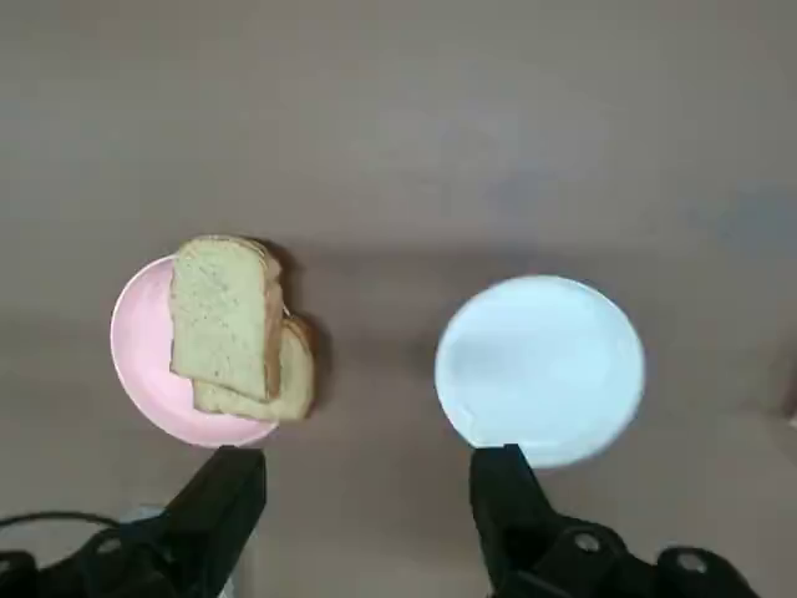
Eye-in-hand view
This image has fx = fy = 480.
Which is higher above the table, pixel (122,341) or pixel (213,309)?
pixel (213,309)
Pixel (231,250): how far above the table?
roughly 2.2 inches
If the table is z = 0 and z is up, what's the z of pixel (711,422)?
roughly 0.0 inches
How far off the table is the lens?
roughly 17.6 inches
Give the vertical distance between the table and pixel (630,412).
roughly 0.7 inches
